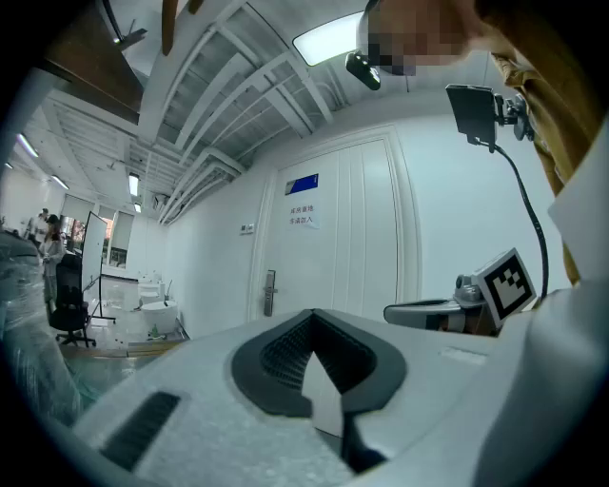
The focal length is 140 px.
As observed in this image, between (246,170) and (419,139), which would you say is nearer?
(419,139)

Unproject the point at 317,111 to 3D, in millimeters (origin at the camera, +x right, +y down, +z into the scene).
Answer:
(95, -1130, 977)

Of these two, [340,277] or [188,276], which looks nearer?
[340,277]

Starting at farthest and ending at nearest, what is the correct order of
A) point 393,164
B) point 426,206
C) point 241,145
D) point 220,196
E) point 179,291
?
point 179,291
point 220,196
point 241,145
point 393,164
point 426,206

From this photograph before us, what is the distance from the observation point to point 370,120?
0.790 m

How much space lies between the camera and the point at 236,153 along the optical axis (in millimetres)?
1574

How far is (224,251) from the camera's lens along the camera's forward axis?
140.9 centimetres

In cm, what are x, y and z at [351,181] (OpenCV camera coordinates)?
(27.0, -37.0, 79.7)

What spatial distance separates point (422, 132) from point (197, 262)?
2.758 m

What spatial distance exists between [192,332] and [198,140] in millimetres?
2583

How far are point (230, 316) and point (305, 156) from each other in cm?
155.0

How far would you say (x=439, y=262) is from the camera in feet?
1.626

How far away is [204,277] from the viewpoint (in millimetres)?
1598

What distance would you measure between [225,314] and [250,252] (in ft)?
2.304

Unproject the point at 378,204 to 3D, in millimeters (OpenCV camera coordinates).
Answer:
(376, -199, 692)

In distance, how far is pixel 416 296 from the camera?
52.5 cm

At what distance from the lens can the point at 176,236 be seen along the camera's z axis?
2.990 metres

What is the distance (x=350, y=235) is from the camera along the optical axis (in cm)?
74.6

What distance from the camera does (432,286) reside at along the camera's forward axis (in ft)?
1.618

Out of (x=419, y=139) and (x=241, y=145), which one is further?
(x=241, y=145)

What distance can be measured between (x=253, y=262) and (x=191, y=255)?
5.611 feet

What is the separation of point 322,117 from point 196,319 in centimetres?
285.6

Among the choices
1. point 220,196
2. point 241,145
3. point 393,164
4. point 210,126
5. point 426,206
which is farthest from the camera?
point 220,196
